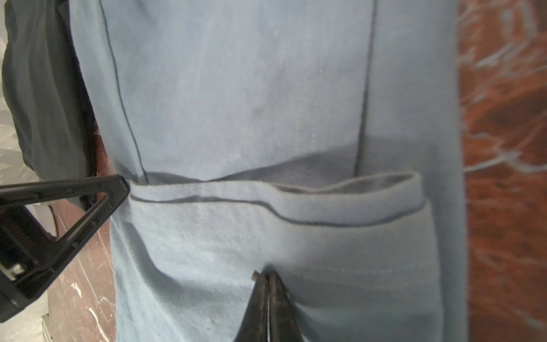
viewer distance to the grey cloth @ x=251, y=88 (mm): 86
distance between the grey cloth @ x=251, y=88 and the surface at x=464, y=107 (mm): 76
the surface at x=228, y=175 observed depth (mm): 102
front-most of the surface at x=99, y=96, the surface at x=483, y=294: surface at x=483, y=294
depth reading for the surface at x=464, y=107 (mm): 61
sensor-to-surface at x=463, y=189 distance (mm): 62
